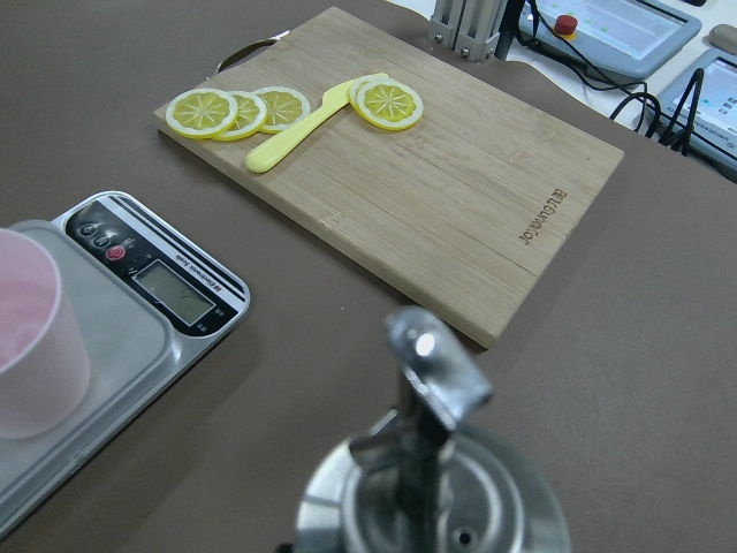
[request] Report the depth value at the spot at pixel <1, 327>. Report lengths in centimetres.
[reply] That's 28.6 centimetres.
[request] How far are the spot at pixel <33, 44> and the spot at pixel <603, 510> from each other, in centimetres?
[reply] approx 60.5 centimetres
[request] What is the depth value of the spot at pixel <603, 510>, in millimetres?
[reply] 303 millimetres or so.
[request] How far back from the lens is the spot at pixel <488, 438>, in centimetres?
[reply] Maybe 19.5 centimetres.
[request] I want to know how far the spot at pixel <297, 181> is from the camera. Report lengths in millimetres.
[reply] Approximately 405 millimetres.
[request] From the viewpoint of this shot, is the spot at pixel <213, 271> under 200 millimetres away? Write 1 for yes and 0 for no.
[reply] 0
